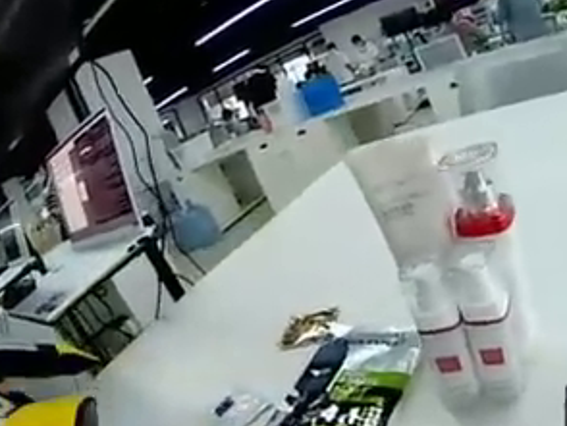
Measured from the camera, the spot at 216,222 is 4.0 m away.
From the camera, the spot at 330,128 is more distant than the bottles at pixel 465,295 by 2.6 m.
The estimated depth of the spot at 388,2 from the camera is 4.9 m.
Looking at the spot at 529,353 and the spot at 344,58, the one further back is the spot at 344,58.
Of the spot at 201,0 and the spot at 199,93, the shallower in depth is the spot at 201,0.
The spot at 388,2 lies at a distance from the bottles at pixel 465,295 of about 5.7 m.
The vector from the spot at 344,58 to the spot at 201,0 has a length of 2.0 m.
